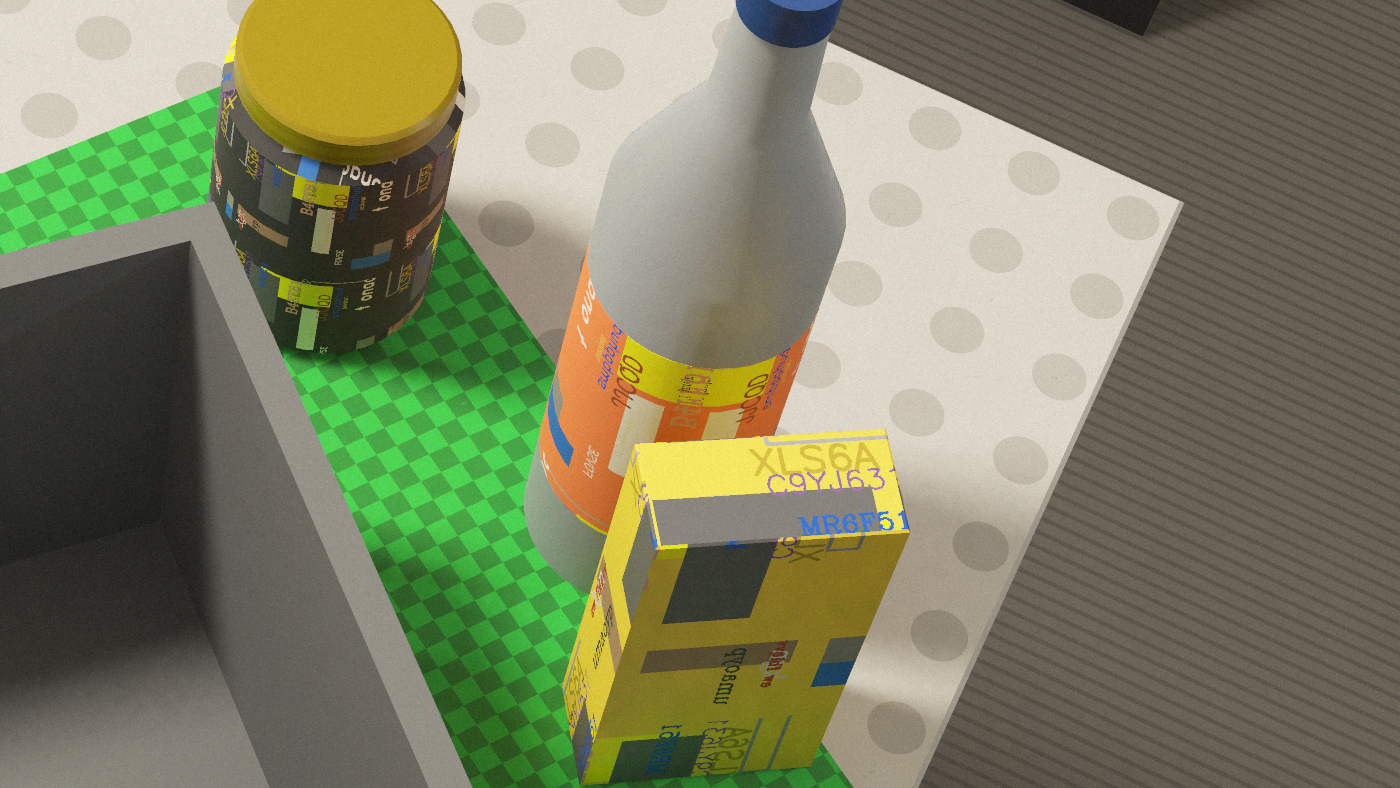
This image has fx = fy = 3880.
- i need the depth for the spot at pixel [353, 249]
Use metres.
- 1.3 m
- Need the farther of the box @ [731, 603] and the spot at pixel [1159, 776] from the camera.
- The spot at pixel [1159, 776]
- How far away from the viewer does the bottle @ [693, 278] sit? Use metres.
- 1.2 m
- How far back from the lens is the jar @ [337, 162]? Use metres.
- 1.3 m
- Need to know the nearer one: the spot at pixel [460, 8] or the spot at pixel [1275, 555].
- The spot at pixel [460, 8]
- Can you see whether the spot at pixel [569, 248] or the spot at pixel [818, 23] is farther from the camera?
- The spot at pixel [569, 248]
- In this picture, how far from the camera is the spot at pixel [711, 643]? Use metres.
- 1.2 m
